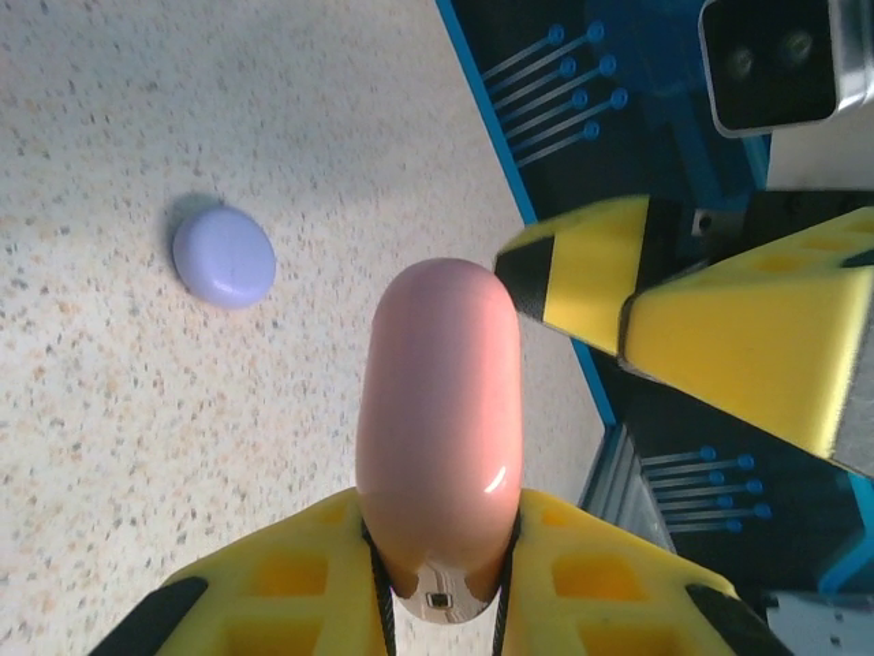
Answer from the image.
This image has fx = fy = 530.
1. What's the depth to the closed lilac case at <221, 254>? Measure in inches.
9.4
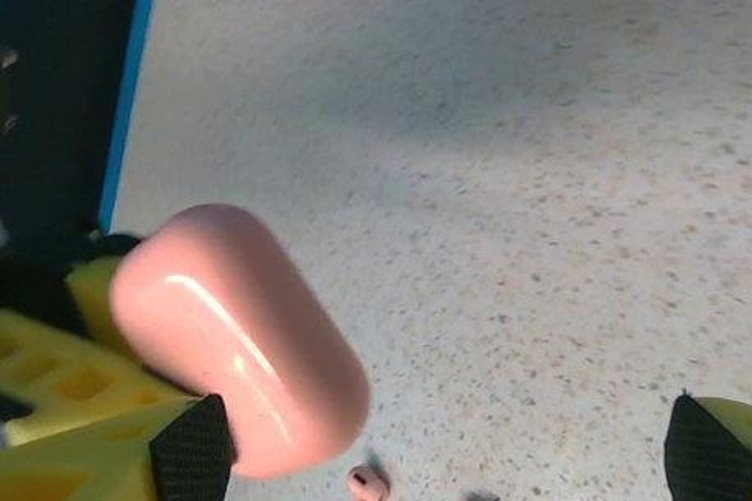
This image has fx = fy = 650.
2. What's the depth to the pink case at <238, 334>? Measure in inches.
4.8
